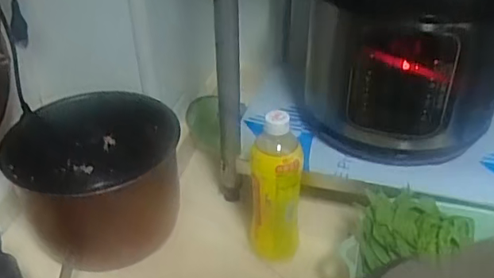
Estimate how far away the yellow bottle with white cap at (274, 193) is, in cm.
69.3
